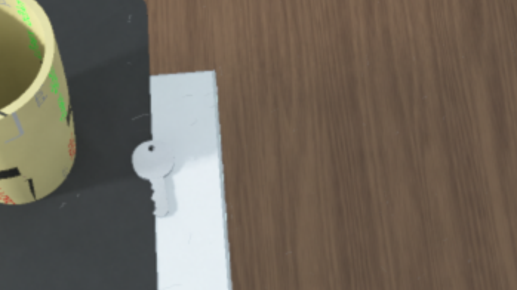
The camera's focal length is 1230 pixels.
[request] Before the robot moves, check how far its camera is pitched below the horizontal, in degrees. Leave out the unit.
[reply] 67
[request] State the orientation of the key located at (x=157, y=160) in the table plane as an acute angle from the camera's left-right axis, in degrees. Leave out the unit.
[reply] 80
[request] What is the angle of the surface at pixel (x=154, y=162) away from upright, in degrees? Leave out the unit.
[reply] 90
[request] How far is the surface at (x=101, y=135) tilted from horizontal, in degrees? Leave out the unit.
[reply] 0
